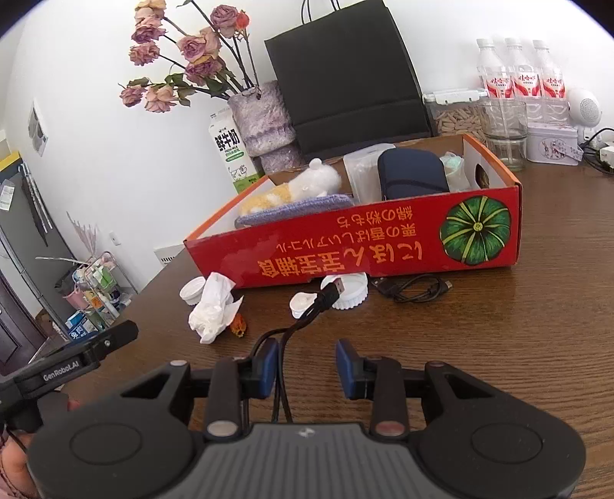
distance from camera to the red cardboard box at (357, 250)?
23.2 cm
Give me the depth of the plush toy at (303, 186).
33.7 cm
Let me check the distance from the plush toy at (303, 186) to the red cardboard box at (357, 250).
14.5 cm
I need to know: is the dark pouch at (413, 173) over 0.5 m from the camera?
no
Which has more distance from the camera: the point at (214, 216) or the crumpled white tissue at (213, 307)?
the point at (214, 216)
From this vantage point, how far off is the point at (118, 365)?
29.8 cm
